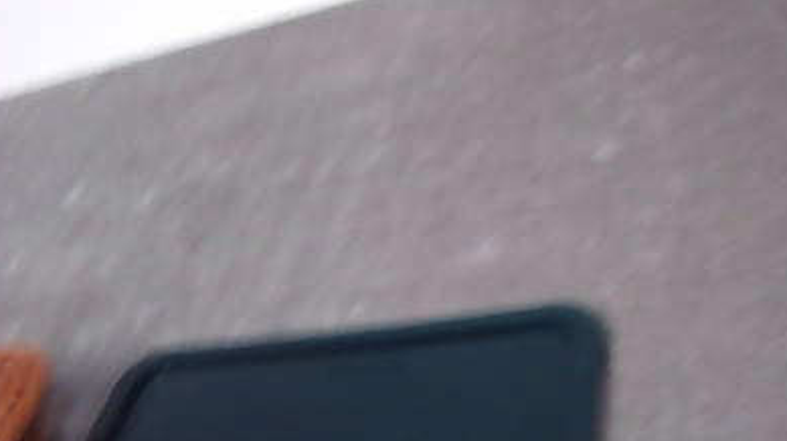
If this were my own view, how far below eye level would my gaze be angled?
36 deg
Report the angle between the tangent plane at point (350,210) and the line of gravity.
90 deg
